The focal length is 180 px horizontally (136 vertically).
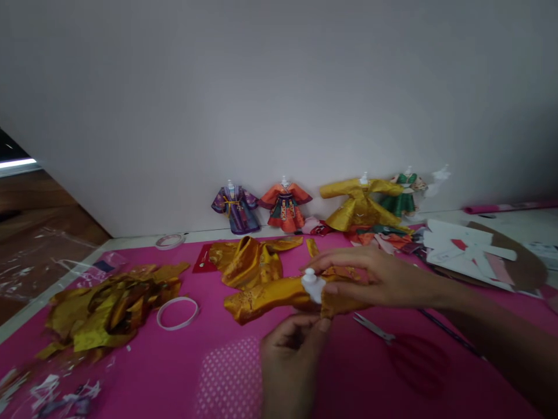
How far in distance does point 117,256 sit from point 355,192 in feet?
2.533

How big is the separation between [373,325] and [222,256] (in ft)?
1.393

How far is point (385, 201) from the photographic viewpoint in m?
0.663

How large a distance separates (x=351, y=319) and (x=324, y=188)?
0.443 m

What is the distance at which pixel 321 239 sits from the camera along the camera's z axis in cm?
59.4

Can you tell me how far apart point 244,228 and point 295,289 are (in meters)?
0.464

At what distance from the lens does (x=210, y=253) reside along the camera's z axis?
1.865 ft

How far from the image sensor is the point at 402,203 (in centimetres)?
62.3

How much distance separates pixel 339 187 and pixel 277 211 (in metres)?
0.231

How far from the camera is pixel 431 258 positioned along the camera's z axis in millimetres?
467

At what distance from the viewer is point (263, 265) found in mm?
460

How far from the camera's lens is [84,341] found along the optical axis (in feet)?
1.038

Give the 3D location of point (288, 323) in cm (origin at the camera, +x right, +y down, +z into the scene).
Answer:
(1.0, 16.7, 19.7)

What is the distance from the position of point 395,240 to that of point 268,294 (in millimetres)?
481

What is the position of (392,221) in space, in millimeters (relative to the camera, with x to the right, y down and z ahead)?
(352, 48, 565)

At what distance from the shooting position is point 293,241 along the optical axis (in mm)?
581

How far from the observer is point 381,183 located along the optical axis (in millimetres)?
559

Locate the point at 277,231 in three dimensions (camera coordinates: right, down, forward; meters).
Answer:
(-0.008, 0.113, 0.685)
